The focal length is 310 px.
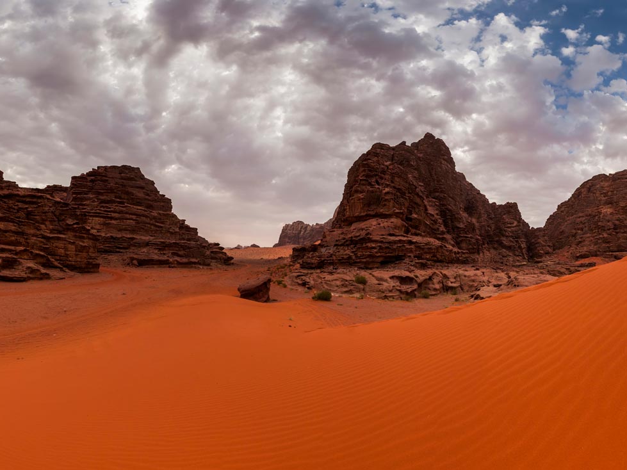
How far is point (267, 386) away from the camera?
14.5 ft

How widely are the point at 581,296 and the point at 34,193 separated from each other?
29750 mm

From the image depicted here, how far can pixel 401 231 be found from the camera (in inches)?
1149

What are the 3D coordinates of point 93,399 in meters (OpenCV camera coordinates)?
(-3.32, 2.48, 4.50)

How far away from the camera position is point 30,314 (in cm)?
1012

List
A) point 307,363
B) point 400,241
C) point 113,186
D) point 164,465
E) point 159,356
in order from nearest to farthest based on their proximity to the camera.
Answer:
point 164,465 < point 307,363 < point 159,356 < point 400,241 < point 113,186

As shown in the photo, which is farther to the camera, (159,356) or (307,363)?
(159,356)

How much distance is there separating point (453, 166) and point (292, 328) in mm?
45962

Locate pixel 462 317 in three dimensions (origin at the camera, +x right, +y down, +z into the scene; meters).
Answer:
(2.73, 1.52, 5.81)

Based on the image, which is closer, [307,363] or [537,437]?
[537,437]

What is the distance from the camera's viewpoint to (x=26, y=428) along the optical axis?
363 centimetres

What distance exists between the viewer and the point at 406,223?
3111 cm

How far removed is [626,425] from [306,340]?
5.67 meters

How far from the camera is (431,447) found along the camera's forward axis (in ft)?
8.23

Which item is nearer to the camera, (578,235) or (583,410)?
(583,410)

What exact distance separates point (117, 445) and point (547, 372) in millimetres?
4408

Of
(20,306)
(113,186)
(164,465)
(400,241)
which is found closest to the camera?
(164,465)

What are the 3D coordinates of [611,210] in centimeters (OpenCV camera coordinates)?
(4408, -355, 4801)

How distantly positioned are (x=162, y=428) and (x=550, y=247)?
60.0 meters

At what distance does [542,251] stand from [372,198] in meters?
33.5

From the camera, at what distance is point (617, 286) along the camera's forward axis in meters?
4.48

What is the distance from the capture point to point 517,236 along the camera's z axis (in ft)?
159

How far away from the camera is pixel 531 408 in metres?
2.65
